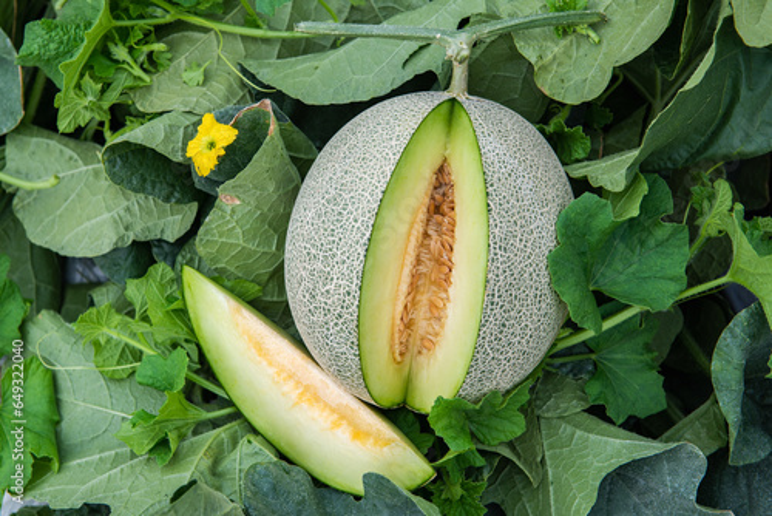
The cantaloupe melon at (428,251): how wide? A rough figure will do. Approx. 15 centimetres
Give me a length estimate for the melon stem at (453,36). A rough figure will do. Approx. 15 centimetres
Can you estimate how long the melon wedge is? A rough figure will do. Approx. 16 centimetres
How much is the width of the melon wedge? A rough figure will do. Approx. 5 centimetres
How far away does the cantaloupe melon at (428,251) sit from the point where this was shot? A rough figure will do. Approx. 52 centimetres
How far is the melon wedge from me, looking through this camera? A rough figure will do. Approx. 56 centimetres
